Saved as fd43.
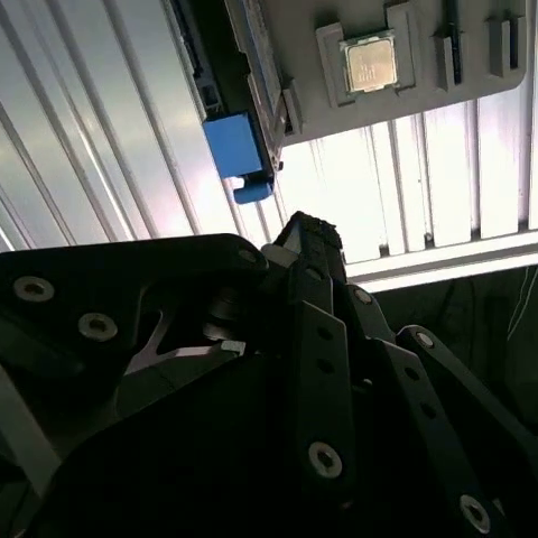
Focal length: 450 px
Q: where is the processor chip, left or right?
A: right
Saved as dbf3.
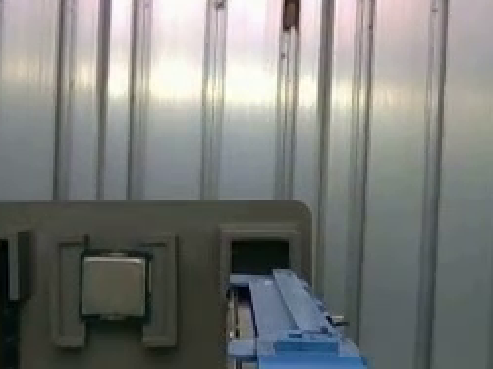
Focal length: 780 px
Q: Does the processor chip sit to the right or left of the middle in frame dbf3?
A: left
